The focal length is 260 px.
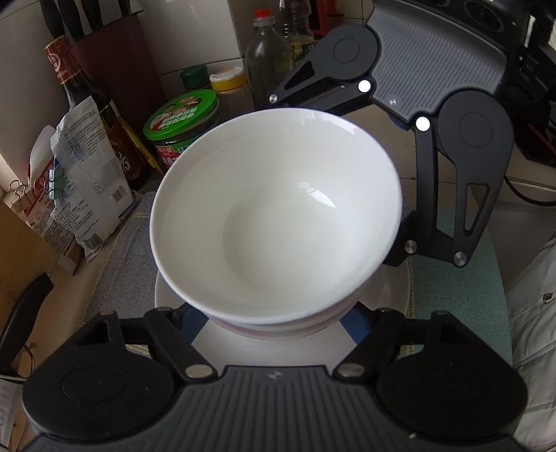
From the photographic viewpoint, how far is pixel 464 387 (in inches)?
1.69

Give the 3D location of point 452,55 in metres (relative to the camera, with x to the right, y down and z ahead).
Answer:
(0.087, -0.088, 0.082)

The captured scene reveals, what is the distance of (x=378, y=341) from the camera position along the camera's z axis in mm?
74

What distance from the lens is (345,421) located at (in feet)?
0.137

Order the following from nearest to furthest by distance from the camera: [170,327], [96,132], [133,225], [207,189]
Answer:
[170,327] → [207,189] → [96,132] → [133,225]

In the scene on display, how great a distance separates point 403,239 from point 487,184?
0.053 m

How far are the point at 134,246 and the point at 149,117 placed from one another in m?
0.196

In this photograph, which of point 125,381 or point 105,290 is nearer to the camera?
point 125,381

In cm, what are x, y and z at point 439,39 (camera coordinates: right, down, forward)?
(8.3, -9.8, 8.3)

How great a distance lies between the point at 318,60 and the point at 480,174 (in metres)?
0.113

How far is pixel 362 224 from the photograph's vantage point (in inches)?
4.59

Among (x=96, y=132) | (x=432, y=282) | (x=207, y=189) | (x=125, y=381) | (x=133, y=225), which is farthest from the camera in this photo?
(x=133, y=225)

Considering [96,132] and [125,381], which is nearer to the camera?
[125,381]

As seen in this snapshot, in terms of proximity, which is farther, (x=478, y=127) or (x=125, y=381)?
(x=478, y=127)

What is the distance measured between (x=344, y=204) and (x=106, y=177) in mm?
266

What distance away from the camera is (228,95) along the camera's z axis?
304 mm

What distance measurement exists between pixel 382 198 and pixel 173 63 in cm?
39.6

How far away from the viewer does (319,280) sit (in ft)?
0.393

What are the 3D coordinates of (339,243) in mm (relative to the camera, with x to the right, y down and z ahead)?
(32, 5, 127)

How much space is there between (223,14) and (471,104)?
334 millimetres

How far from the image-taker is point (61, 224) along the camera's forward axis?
0.219 metres

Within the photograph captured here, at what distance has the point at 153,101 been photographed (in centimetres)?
32.2

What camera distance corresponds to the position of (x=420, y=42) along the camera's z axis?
90 mm
